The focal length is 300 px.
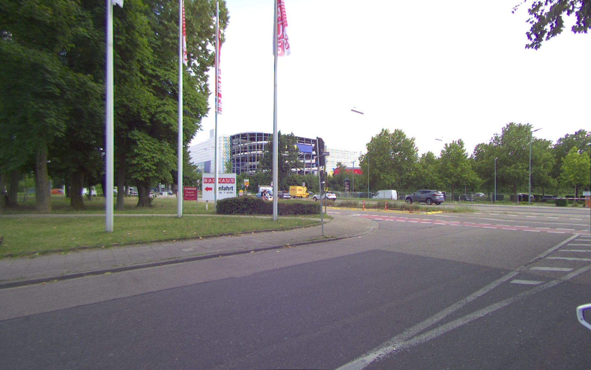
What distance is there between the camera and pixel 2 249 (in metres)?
6.90

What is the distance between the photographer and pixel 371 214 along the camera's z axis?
18.6m

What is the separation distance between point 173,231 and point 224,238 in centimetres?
157

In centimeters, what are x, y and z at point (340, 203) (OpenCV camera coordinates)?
(427, 151, 3004)

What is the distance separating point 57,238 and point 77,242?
90cm

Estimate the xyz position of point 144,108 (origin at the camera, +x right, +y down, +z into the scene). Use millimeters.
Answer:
(-8482, -4212, 16779)

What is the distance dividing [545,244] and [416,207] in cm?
1270

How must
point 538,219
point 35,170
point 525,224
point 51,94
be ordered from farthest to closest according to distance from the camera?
point 35,170 → point 538,219 → point 525,224 → point 51,94

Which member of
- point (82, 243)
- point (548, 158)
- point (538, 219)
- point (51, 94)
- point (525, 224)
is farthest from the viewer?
point (548, 158)

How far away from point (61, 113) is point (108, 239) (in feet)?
25.9

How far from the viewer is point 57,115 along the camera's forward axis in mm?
12091

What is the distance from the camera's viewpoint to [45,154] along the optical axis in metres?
16.0

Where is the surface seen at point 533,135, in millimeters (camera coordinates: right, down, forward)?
(55585, -11781, 71373)

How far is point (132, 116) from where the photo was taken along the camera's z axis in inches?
718

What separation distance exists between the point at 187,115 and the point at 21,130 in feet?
32.3

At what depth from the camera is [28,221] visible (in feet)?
39.2

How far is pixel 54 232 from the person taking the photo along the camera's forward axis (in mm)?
9180

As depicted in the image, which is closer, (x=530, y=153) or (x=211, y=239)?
(x=211, y=239)

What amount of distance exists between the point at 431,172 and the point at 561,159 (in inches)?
964

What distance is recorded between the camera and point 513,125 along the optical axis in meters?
69.1

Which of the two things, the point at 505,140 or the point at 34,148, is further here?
the point at 505,140

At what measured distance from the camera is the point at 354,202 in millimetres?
28858

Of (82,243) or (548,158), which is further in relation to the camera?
(548,158)
